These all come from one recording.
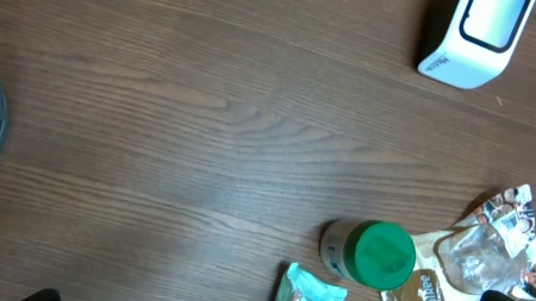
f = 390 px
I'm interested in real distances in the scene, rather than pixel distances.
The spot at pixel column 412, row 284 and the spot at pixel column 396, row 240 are 10.5 cm apart.
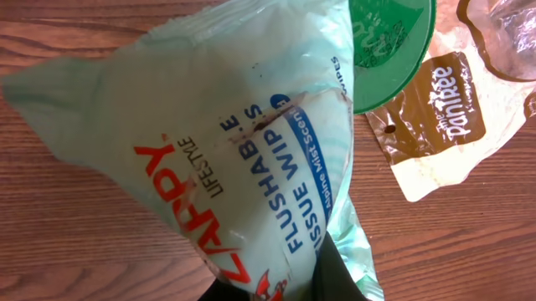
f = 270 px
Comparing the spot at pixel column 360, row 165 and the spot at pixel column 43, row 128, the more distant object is the spot at pixel column 360, row 165.
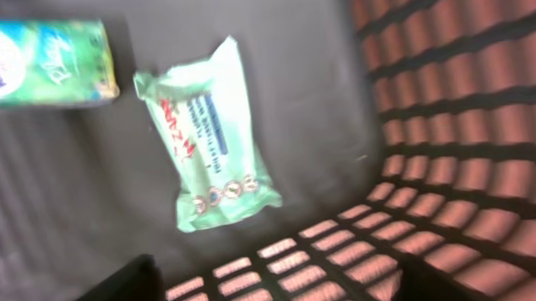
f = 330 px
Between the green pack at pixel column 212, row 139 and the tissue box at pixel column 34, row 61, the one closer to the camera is the tissue box.
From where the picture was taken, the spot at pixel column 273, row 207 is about 27.2 cm away.
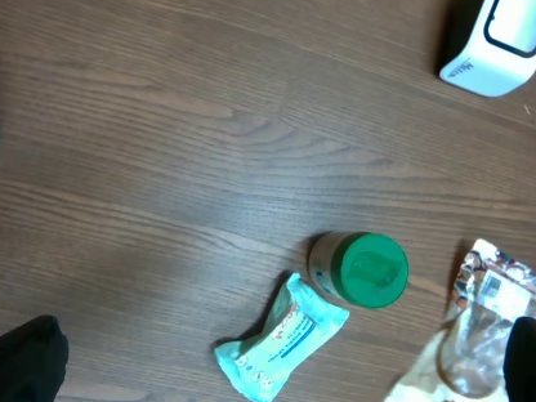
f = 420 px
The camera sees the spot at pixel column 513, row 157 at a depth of 50.8 cm.
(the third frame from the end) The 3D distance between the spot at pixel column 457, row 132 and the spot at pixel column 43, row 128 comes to 27.0 cm.
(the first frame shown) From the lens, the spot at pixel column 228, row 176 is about 42.3 cm away.
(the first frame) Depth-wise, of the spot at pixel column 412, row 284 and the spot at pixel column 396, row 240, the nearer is the spot at pixel column 396, row 240.
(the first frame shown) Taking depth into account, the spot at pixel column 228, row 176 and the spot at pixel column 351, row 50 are 21.7 cm apart.
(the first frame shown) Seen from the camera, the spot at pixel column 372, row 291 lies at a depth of 44.8 cm.
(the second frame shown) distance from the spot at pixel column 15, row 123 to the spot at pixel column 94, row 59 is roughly 6.1 cm
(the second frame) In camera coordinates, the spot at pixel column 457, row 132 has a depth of 18.8 cm.
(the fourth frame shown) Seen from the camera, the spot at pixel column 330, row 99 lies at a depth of 45.6 cm.
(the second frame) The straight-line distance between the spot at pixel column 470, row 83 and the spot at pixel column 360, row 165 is 8.8 cm.
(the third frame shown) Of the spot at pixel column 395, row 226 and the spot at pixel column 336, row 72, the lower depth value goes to the spot at pixel column 395, row 226.
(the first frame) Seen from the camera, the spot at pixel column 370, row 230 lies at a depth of 36.5 cm.
